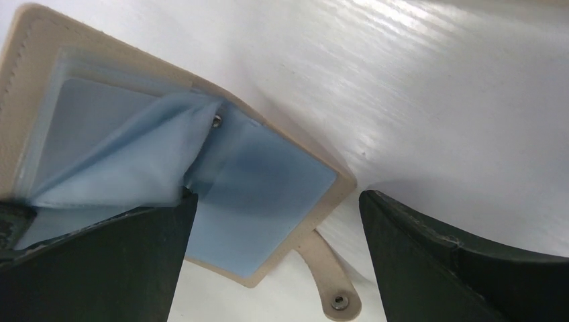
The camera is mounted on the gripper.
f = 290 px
1. my fingertips and the card holder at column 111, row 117, less than 140 mm apart? Yes or no?
Yes
